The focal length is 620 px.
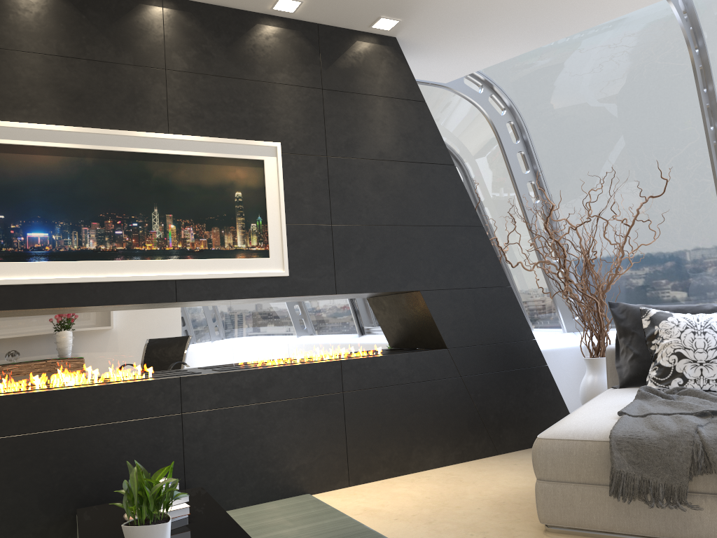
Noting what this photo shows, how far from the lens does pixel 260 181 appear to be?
12.0 feet

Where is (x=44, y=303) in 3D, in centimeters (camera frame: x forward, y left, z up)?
(307, 155, -17)

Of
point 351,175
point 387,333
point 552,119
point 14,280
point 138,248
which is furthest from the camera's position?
point 552,119

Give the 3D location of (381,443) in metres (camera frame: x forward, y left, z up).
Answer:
(3.86, -0.14, -1.09)

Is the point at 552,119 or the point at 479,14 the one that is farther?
the point at 552,119

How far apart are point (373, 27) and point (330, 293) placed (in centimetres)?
178

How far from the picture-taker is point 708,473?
7.77ft

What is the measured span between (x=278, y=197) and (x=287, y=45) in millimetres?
977

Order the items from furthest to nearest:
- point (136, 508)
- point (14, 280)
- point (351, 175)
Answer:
point (351, 175) > point (14, 280) > point (136, 508)

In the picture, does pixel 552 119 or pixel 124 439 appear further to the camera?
pixel 552 119

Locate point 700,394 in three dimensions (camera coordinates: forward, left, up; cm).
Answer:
(301, -166, -61)

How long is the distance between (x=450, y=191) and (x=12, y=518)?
317 centimetres

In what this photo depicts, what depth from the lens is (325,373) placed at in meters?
3.74

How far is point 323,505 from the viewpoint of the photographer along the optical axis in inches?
132

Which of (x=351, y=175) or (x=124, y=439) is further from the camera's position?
(x=351, y=175)

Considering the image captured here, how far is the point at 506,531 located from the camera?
2.80 meters

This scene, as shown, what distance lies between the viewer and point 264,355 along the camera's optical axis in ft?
12.4

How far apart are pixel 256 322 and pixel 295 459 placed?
892 mm

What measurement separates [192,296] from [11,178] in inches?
41.7

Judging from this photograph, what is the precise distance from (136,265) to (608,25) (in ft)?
13.2

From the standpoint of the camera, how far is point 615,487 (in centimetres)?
251

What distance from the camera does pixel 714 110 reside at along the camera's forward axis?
192 inches

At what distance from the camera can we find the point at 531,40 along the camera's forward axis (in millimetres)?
4455
